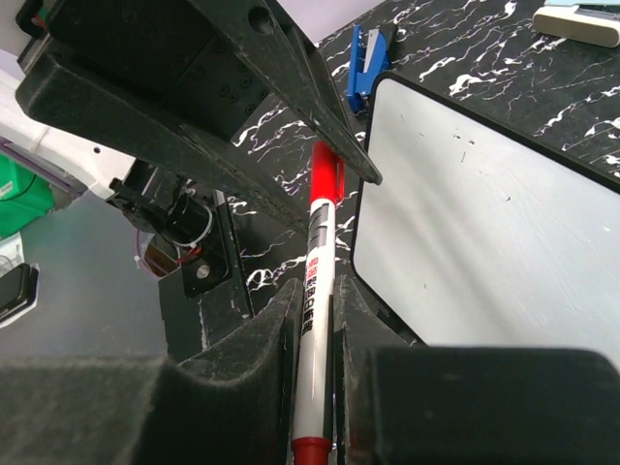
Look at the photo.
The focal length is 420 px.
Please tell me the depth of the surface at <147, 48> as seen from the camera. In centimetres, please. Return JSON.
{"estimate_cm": 15.9}
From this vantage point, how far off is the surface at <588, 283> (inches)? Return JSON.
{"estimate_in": 8.4}
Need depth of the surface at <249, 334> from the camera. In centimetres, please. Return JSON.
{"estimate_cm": 9.3}
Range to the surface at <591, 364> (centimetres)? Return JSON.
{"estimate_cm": 3.1}
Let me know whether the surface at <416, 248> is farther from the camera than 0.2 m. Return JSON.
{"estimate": true}
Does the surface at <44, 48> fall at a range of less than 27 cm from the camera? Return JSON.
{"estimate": true}
